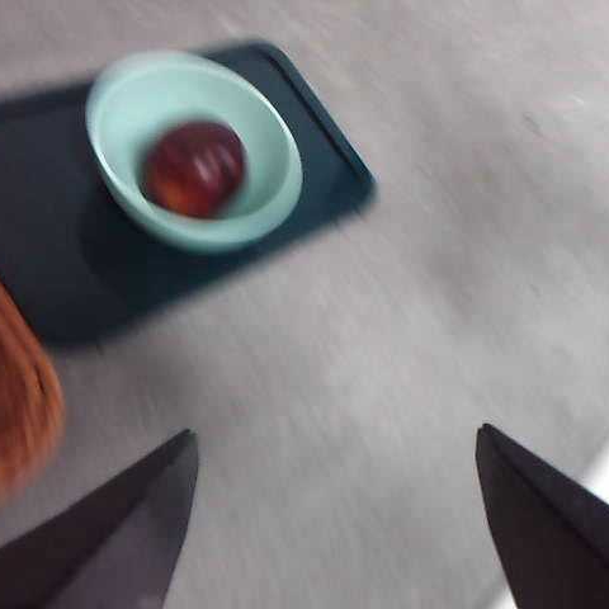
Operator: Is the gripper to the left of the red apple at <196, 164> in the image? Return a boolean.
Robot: false
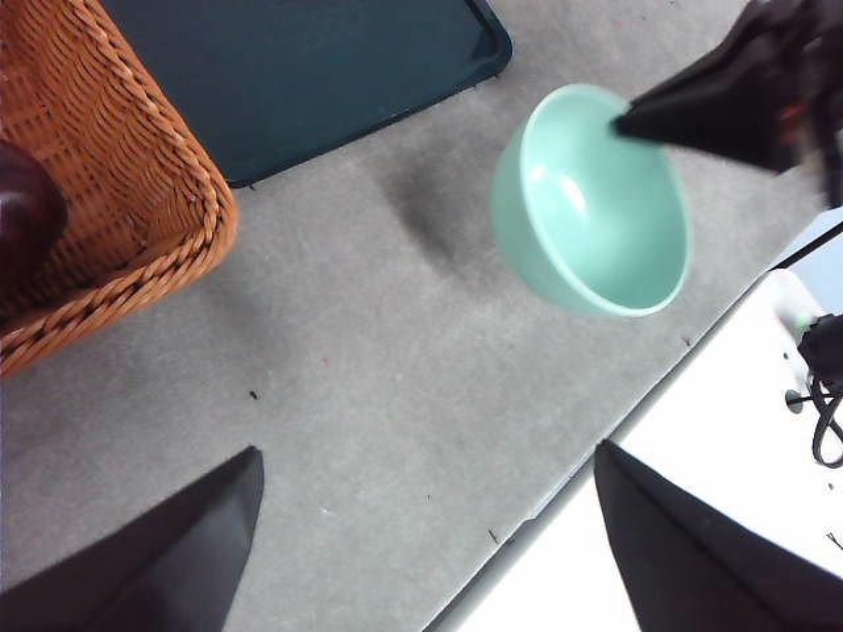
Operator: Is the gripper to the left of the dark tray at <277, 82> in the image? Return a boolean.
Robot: false
